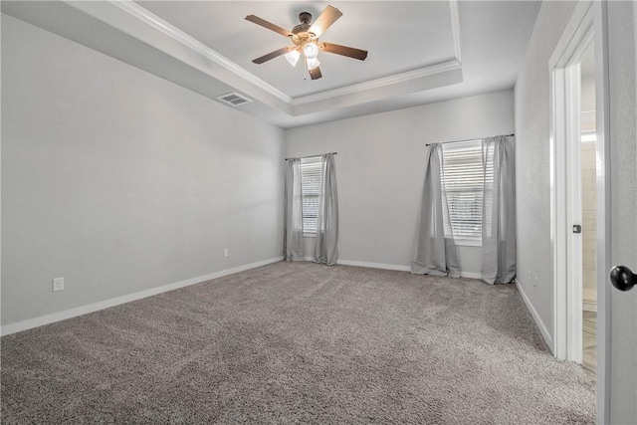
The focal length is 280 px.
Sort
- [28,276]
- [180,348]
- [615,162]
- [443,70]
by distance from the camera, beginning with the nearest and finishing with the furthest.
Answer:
[615,162] < [180,348] < [28,276] < [443,70]

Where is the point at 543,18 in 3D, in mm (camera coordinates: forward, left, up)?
(2186, -1731, 1491)

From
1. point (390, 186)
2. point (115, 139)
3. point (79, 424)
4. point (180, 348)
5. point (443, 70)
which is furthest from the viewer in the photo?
point (390, 186)

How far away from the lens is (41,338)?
2.23 meters

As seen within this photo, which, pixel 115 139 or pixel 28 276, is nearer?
pixel 28 276

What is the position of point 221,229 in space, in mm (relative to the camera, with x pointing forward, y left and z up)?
(4316, 1472, -257)

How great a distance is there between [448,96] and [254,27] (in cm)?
280

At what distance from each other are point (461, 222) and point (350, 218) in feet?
5.76

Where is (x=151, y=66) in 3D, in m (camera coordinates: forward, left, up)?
(3.19, 1.87, 1.64)

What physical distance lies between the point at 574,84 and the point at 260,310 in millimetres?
3047

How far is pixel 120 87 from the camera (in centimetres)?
309

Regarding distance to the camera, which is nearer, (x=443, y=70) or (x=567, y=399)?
(x=567, y=399)

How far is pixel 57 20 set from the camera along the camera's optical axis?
2.41 meters

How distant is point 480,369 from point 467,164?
3.17 meters

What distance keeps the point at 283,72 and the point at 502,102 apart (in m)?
3.04

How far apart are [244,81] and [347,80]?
1465 mm

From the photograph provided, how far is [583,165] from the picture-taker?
314 centimetres

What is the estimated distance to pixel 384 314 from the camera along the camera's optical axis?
2.72 metres

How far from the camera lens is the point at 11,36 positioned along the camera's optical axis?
236cm

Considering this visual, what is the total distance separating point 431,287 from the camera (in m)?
3.61

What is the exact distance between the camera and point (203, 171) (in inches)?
160

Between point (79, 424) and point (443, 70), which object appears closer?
point (79, 424)

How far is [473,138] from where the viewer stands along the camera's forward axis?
13.4 ft
